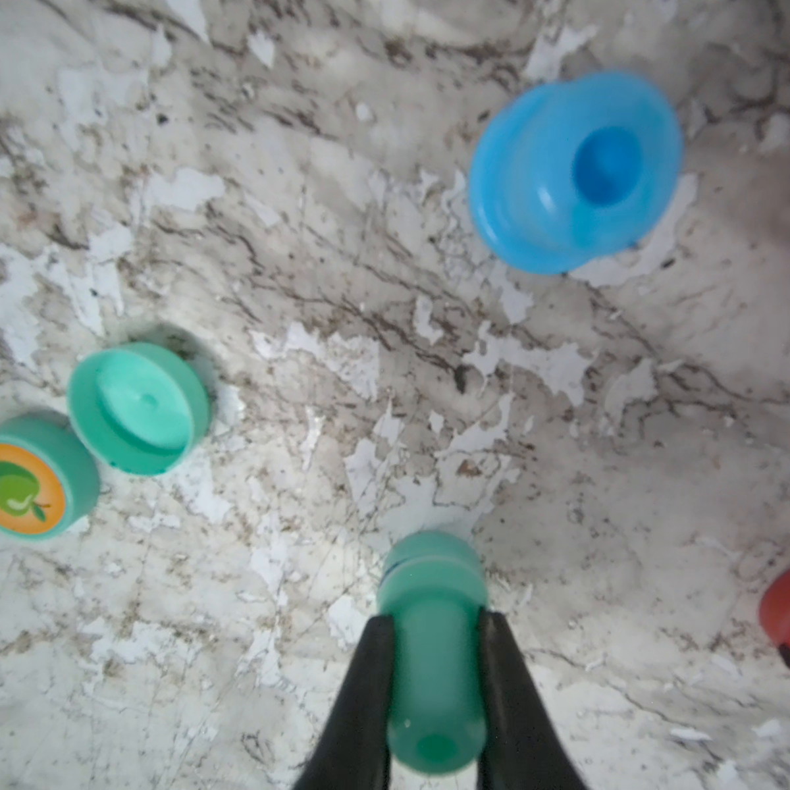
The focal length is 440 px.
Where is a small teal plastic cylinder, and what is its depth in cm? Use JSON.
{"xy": [436, 752], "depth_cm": 6.9}
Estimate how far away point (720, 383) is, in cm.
9.4
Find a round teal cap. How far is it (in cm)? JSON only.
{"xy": [138, 399], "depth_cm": 9.7}
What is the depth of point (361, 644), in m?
0.084
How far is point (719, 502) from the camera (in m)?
0.104
